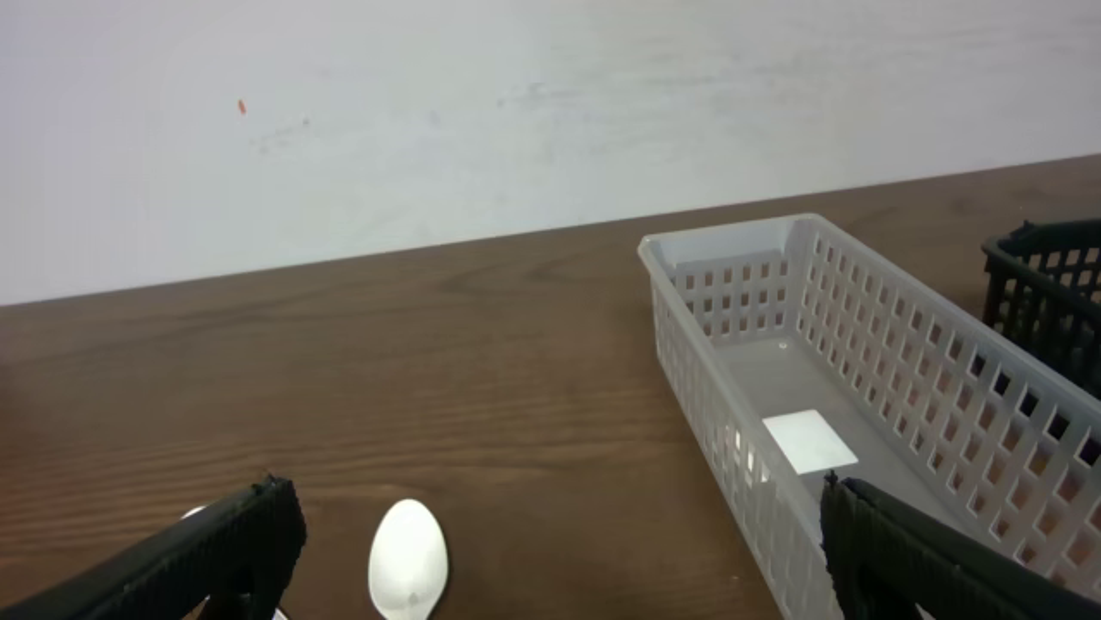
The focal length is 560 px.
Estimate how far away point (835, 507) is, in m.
0.09
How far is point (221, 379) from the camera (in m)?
0.43
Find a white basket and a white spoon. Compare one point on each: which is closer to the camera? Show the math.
White basket: at (800, 328), depth ≈ 41.0 cm
White spoon: at (406, 565), depth ≈ 27.7 cm
Comparison: 27.7 < 41.0
Closer: white spoon
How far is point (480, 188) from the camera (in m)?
0.58
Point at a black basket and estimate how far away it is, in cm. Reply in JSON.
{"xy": [1041, 310], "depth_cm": 32.1}
